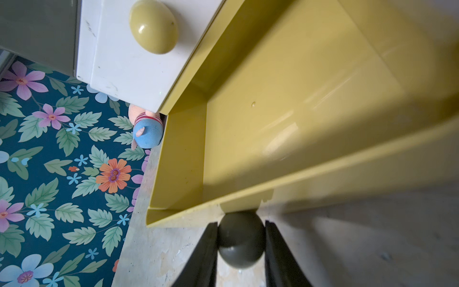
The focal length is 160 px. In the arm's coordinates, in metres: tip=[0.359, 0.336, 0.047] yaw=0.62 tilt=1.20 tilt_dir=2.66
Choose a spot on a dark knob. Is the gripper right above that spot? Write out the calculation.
Dark knob: at (240, 242)
Where the gripper would land: (237, 231)
Offset right in the image ≈ 0.012 m
Offset up in the image ≈ -0.005 m
Image right, in the arm's axes = (cos(yaw), sin(yaw)) = (cos(0.62), sin(0.62)) = (0.814, 0.581)
Image up, in the arm's axes = (-sin(yaw), cos(yaw)) = (-0.581, 0.814)
Move = offset right * image right + offset up * image up = 0.012 * (0.814, 0.581) + (-0.005) * (-0.581, 0.814) = (0.013, 0.003) m
New position = tip + move = (0.359, 0.336) + (0.013, 0.003) = (0.372, 0.339) m
Length of the move = sqrt(0.013^2 + 0.003^2) = 0.013 m
Lined up (within 0.02 m)? 0.013 < 0.02, so yes
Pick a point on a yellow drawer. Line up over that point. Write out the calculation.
Yellow drawer: at (183, 153)
Where the gripper would land: (237, 231)
Offset right in the image ≈ -0.090 m
Offset up in the image ≈ 0.077 m
Image right, in the arm's axes = (cos(yaw), sin(yaw)) = (cos(0.62), sin(0.62)) = (0.814, 0.581)
Image up, in the arm's axes = (-sin(yaw), cos(yaw)) = (-0.581, 0.814)
Move = offset right * image right + offset up * image up = -0.090 * (0.814, 0.581) + 0.077 * (-0.581, 0.814) = (-0.118, 0.010) m
New position = tip + move = (0.359, 0.336) + (-0.118, 0.010) = (0.241, 0.346) m
Length of the move = sqrt((-0.118)^2 + 0.010^2) = 0.118 m
Lined up to begin with (within 0.02 m)? 0.118 >= 0.02, so no
